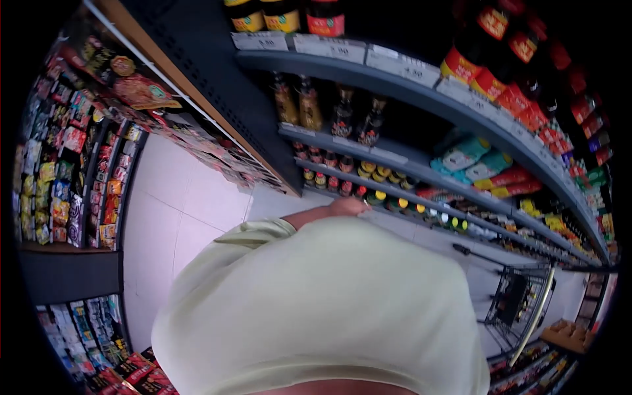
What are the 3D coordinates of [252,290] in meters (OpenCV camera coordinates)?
(-0.057, 0.080, 0.147)

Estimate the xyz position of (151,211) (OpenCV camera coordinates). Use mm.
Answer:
(-1740, 177, 1518)

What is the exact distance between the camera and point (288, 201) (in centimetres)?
152.3

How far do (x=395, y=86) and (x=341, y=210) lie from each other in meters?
0.305

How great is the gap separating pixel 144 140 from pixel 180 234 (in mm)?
1229

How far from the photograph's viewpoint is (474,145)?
336 mm

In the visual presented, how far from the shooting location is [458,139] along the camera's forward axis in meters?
0.387

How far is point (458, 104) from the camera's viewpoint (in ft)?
0.752

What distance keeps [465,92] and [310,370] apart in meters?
0.350

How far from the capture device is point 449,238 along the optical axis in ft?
4.020

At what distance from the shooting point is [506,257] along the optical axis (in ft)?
3.725

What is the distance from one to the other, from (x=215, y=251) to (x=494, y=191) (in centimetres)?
73.5

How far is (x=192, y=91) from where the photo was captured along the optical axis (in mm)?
217

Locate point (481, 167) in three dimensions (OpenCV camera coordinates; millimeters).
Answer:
(419, -70, 399)

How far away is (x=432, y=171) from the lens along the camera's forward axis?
20.89 inches

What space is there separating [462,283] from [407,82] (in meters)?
0.277

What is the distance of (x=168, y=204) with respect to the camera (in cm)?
154.5
